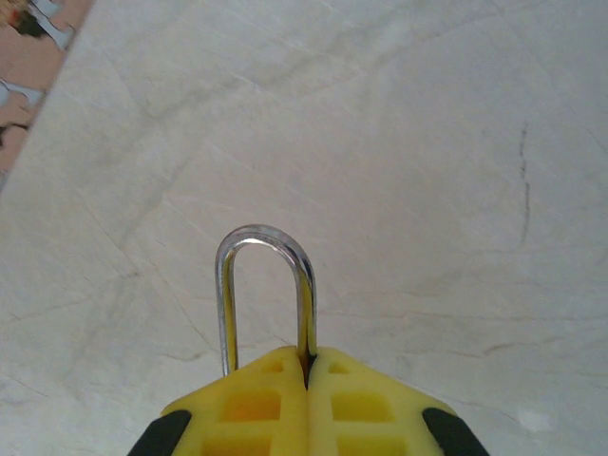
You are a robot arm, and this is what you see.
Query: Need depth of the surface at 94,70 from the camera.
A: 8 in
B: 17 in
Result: A
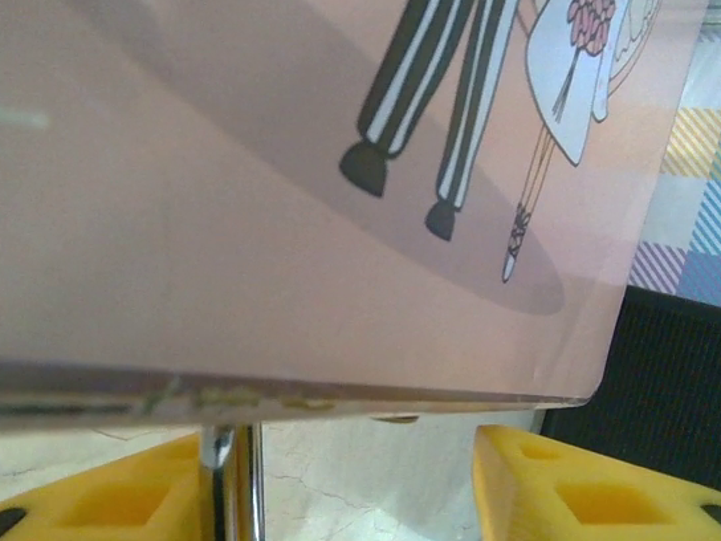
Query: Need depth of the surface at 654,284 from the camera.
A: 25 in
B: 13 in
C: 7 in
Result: A
